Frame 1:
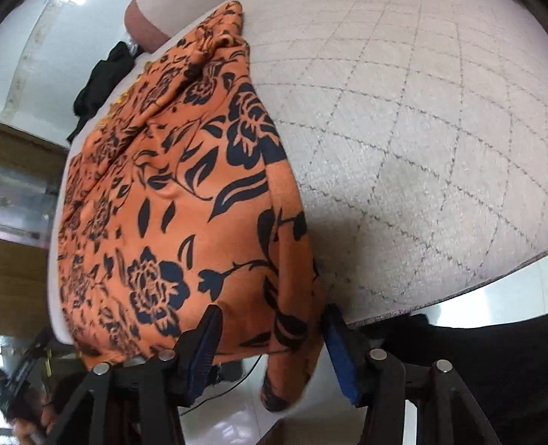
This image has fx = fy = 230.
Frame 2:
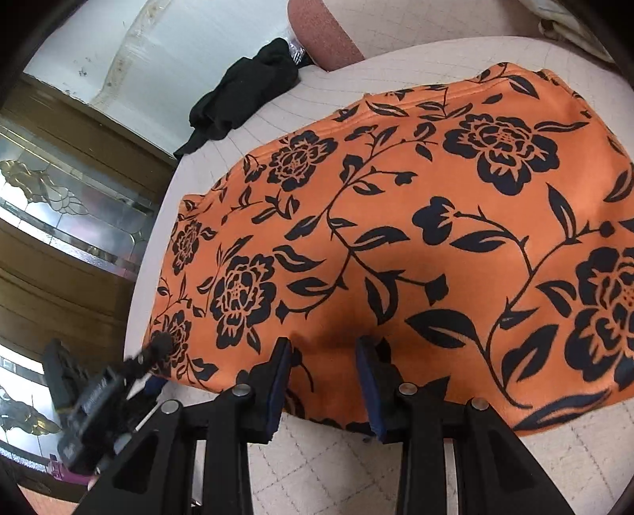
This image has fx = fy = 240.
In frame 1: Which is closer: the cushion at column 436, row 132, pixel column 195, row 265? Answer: the cushion at column 436, row 132
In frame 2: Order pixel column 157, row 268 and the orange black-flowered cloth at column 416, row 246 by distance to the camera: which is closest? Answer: the orange black-flowered cloth at column 416, row 246
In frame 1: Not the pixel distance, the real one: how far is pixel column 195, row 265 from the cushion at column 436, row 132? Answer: around 0.156 meters
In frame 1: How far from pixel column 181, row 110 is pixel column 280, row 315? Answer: around 0.198 meters
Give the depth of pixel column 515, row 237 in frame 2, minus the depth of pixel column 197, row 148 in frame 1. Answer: -0.062 meters
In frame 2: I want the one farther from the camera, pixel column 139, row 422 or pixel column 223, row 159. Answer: pixel column 223, row 159
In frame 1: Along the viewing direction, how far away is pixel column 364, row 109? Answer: around 0.110 meters
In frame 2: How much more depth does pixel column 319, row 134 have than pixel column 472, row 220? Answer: around 0.094 meters
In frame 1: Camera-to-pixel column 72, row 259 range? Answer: around 0.255 meters
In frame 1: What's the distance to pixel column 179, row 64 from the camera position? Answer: around 0.234 meters
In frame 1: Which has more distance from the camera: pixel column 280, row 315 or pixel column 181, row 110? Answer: pixel column 181, row 110
